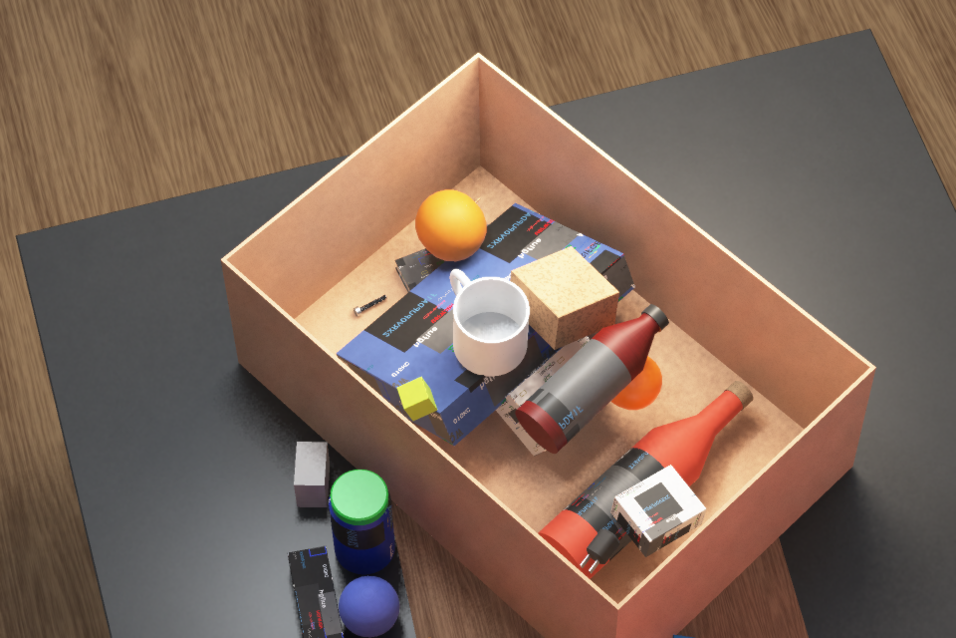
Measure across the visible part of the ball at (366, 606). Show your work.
Physical size ≈ 6.5 cm
Opposite edges: (339, 606), (398, 606)
Size in the image = 398 - 339 = 59 px
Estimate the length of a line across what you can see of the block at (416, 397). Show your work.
Physical size ≈ 4.0 cm
Opposite edges: (409, 381), (424, 415)
Size in the image = √((424 - 409)² + (415 - 381)²) = 37 px
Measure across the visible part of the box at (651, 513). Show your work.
Physical size ≈ 8.5 cm
Opposite edges: (624, 530), (691, 491)
Size in the image = √((691 - 624)² + (530 - 491)²) = 78 px
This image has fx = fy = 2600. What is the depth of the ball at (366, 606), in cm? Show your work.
Distance from the camera = focal length × physical size / size in the image = 2600 × 6.5 / 59 = 286.4 cm
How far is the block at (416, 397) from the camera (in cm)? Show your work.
Distance from the camera = focal length × physical size / size in the image = 2600 × 4.0 / 37 = 281.1 cm
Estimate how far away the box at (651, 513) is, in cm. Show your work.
Distance from the camera = focal length × physical size / size in the image = 2600 × 8.5 / 78 = 283.3 cm
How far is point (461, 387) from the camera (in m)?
2.881
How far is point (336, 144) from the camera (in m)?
4.024
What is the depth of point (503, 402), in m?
2.921
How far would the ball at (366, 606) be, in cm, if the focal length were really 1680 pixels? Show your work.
Distance from the camera = focal length × physical size / size in the image = 1680 × 6.5 / 59 = 185.1 cm
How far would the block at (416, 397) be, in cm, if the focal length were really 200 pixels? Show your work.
Distance from the camera = focal length × physical size / size in the image = 200 × 4.0 / 37 = 21.6 cm
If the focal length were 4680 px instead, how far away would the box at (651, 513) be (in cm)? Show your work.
Distance from the camera = focal length × physical size / size in the image = 4680 × 8.5 / 78 = 510.0 cm
